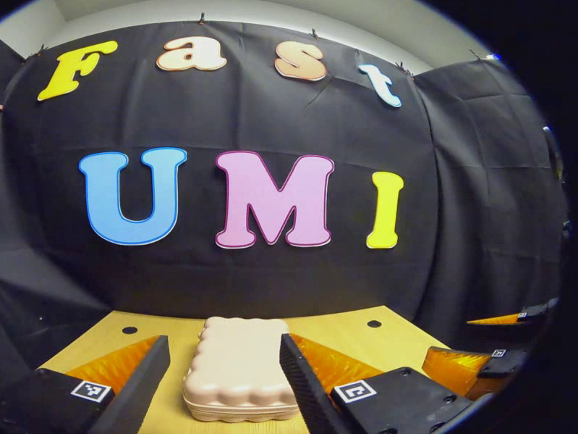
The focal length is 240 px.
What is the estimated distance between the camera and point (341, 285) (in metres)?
0.78

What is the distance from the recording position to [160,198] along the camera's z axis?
56.3 centimetres

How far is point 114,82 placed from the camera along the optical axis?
0.48m

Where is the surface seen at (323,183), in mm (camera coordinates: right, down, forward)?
(110, -115, 705)

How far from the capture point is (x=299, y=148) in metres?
0.69

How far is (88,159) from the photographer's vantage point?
18.79 inches

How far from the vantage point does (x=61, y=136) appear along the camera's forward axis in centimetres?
43.0

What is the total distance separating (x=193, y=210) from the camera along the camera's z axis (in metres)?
0.61

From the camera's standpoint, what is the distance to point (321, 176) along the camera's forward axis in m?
0.70

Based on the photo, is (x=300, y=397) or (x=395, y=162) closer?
(x=300, y=397)

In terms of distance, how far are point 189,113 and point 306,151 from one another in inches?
14.75

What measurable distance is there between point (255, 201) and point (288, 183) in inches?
4.50

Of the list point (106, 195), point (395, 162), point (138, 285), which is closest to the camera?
point (106, 195)

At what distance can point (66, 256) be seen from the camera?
1.634 feet

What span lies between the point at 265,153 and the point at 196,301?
0.58 m

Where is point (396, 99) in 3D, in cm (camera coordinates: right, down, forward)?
(51.6, -57.1, 81.9)

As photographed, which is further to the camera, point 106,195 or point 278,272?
point 278,272

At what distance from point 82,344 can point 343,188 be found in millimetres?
978

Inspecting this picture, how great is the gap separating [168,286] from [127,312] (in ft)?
0.84

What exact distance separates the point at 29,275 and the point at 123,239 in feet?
1.43

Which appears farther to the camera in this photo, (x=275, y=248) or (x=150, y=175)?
(x=275, y=248)

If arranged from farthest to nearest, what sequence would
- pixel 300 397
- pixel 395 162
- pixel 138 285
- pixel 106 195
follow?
pixel 395 162
pixel 138 285
pixel 106 195
pixel 300 397

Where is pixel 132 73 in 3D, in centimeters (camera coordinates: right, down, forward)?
(-45.9, -56.6, 49.5)
